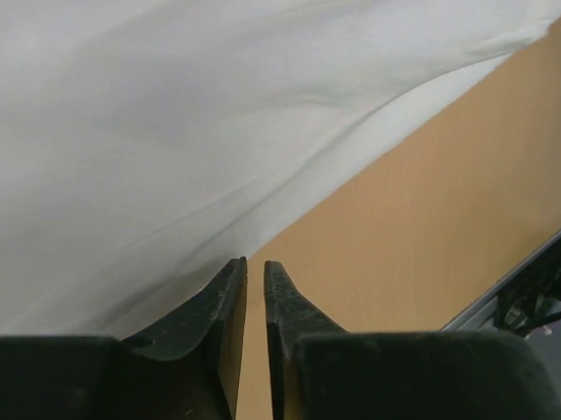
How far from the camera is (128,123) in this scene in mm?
126

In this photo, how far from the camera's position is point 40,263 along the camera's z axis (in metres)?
0.13

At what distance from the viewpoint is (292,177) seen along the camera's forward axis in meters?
0.17

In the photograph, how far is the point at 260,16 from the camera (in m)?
0.14

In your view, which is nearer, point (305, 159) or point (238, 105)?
point (238, 105)

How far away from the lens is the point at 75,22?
0.356 ft

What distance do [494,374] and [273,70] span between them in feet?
0.44

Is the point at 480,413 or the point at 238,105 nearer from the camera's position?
the point at 480,413

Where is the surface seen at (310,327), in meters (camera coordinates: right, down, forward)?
(0.006, 0.025, 0.082)

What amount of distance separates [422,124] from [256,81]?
0.362ft

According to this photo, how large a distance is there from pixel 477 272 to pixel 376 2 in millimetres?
251

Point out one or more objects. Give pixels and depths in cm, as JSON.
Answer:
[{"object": "hem", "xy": [380, 126], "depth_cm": 19.5}]

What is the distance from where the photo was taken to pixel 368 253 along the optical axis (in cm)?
23.3

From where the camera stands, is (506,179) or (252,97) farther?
(506,179)

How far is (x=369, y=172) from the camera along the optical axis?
0.21 m

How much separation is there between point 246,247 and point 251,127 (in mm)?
54

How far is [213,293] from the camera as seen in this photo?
0.10m

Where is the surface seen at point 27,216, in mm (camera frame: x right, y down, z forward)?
(-78, 2, 120)
